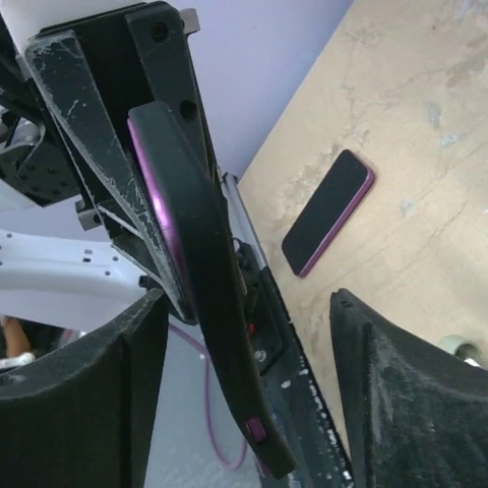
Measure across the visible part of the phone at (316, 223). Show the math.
True size ≈ 14.4 cm
Endpoints: (289, 263), (361, 161)
Apparent size = √((361 - 289)² + (263 - 161)²) = 125 px
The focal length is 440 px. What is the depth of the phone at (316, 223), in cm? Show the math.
Depth = focal length × true size / apparent size = 440 × 14.4 / 125 = 50.7 cm
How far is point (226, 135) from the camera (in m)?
0.724
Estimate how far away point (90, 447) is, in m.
0.075
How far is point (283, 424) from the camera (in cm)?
45.3
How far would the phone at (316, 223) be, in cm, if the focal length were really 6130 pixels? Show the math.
Depth = focal length × true size / apparent size = 6130 × 14.4 / 125 = 706.2 cm
